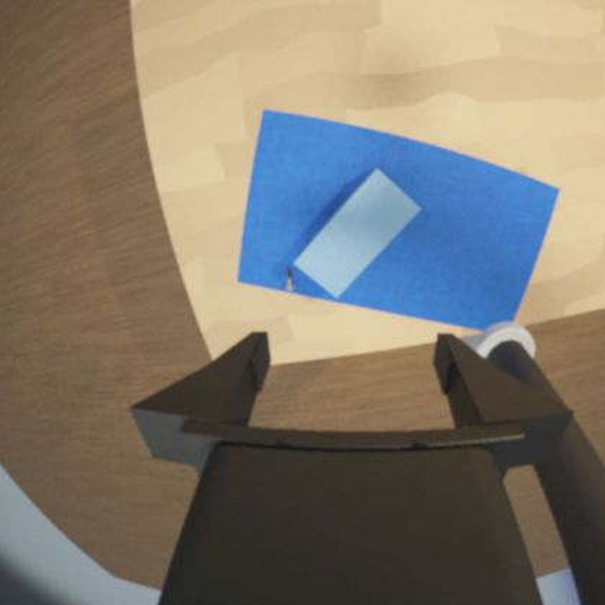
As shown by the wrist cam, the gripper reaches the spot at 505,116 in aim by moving up.
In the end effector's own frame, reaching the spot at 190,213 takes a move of 193 mm left, 7 mm up and 264 mm forward.
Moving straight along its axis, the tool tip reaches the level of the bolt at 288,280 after 252 mm.
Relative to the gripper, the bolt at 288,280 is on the left.
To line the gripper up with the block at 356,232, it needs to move 3 mm right.
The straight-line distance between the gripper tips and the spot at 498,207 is 312 mm.
